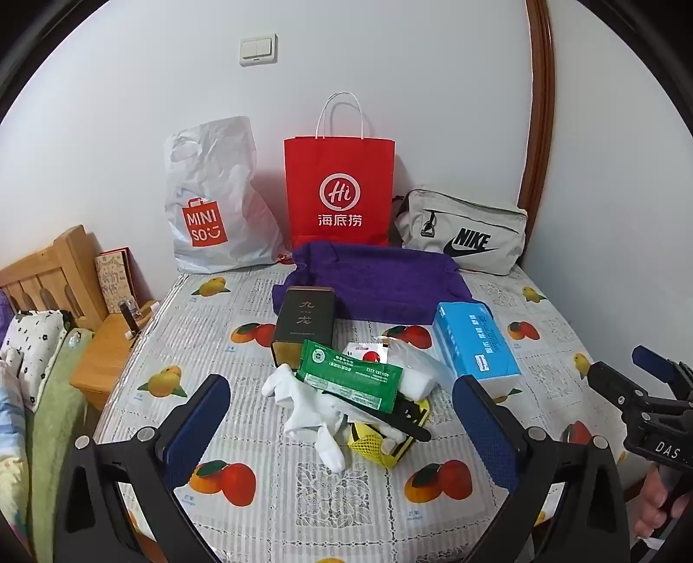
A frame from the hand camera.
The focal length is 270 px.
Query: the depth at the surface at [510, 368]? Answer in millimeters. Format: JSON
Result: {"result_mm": 300}
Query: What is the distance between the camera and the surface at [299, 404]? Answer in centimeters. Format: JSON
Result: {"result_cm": 27.3}
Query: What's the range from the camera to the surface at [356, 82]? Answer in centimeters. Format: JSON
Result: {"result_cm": 48.1}
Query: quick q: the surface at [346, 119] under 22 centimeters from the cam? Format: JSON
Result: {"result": false}
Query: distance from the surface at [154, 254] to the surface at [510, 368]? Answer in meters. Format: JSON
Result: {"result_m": 0.929}
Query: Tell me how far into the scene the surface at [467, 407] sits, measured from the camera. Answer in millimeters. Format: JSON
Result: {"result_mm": 88}
